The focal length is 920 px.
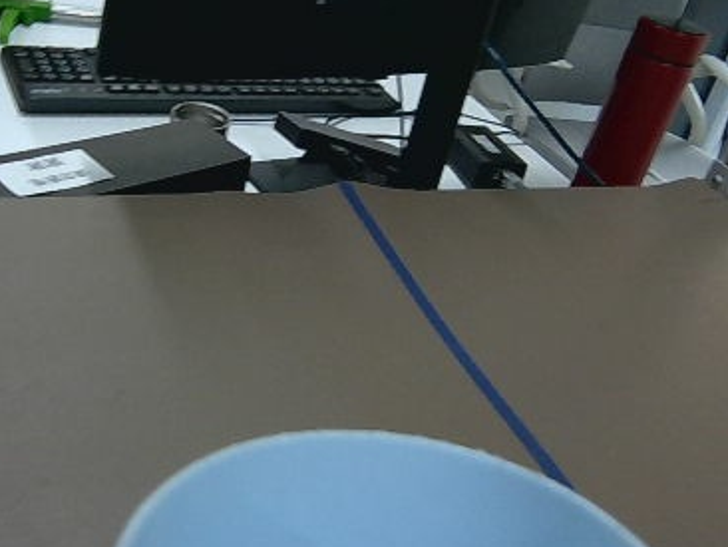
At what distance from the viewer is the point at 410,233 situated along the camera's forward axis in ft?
2.120

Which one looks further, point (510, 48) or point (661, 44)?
point (510, 48)

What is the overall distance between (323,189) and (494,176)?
32.3 cm

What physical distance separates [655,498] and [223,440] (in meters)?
0.215

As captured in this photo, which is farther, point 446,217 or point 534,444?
point 446,217

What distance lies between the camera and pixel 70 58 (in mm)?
970

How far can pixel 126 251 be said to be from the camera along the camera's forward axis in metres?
0.548

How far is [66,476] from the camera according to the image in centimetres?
39.7

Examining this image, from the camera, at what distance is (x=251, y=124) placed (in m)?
0.959

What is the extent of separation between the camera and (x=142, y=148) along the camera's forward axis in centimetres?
74.0

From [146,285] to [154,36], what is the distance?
0.231 m

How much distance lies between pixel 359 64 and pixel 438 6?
108mm

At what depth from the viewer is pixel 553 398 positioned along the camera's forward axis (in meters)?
0.526

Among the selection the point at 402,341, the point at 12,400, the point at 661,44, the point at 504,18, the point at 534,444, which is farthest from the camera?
the point at 504,18

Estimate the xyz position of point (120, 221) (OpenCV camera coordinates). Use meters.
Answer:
(-0.155, -0.033, 0.574)

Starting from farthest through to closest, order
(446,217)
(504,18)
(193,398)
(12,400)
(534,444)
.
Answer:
1. (504,18)
2. (446,217)
3. (534,444)
4. (193,398)
5. (12,400)

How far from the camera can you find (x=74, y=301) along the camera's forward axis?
499 millimetres

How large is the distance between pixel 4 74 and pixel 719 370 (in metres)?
0.749

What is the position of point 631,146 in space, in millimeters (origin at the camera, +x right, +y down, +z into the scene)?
(243, -117, 853)

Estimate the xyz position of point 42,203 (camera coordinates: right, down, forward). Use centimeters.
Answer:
(-20.5, -4.4, 57.1)

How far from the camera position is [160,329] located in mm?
495

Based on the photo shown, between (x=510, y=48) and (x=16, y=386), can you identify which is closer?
(x=16, y=386)

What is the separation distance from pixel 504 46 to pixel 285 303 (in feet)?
1.537
